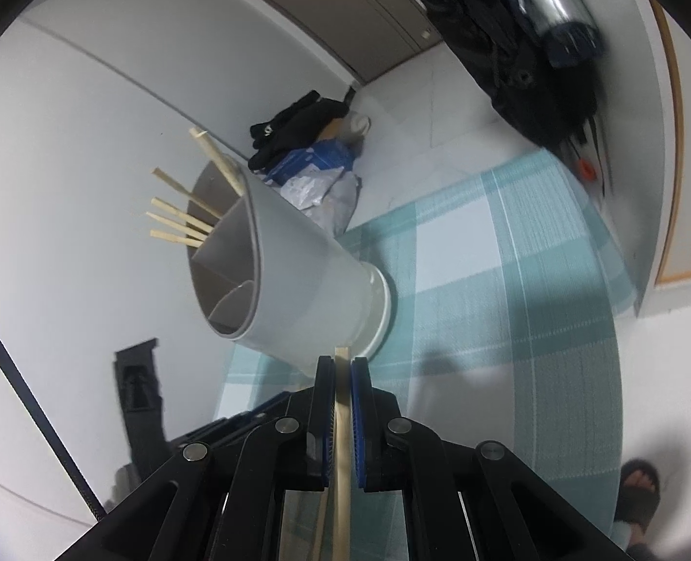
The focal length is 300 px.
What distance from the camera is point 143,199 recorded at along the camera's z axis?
0.949 meters

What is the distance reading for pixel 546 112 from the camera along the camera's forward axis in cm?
28.0

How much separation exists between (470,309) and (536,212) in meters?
0.091

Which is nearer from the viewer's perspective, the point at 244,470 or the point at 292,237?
the point at 244,470

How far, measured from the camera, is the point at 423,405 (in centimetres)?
18.4

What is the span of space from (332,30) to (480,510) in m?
2.678

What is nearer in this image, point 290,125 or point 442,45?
point 290,125

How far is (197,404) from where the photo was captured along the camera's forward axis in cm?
97.7

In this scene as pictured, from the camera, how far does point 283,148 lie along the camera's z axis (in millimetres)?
1189

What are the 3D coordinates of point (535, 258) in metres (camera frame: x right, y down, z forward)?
(0.129, -0.016, 0.174)

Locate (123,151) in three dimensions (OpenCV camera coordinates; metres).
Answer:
(-0.902, -0.532, 0.886)

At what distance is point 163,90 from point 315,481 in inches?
63.95

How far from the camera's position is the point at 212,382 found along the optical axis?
104.6 centimetres

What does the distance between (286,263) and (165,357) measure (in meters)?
1.017

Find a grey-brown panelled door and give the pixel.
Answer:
(336,14)

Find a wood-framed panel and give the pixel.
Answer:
(690, 194)

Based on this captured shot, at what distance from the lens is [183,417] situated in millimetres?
926

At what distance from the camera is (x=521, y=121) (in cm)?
33.1
